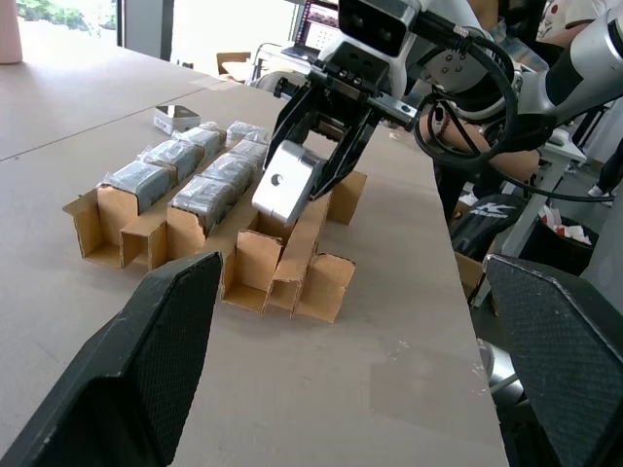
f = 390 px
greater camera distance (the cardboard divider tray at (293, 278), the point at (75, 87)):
The point at (75, 87).
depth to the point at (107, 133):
40.1cm.
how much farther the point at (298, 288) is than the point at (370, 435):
4.3cm.
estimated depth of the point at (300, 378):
19.8cm.
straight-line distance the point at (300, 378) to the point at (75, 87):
50.3cm.
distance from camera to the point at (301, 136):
26.7cm.
